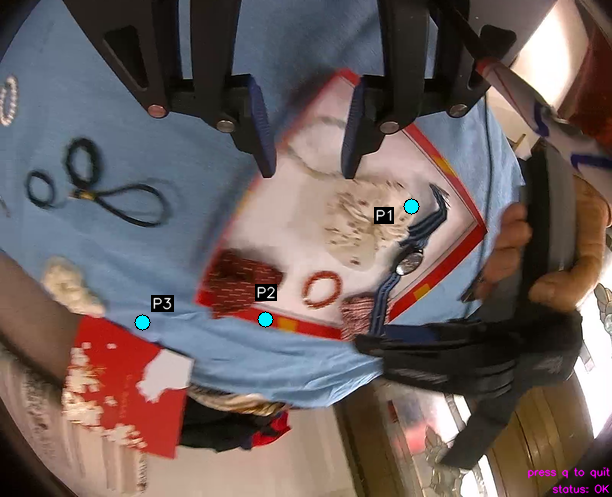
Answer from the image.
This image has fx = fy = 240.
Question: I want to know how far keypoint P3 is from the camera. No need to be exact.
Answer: About 29 cm.

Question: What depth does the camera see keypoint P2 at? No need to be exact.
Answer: That's 27 cm.

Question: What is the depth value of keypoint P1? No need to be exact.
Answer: The depth is 19 cm.

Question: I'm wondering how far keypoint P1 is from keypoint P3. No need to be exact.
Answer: Looks like 41 cm.

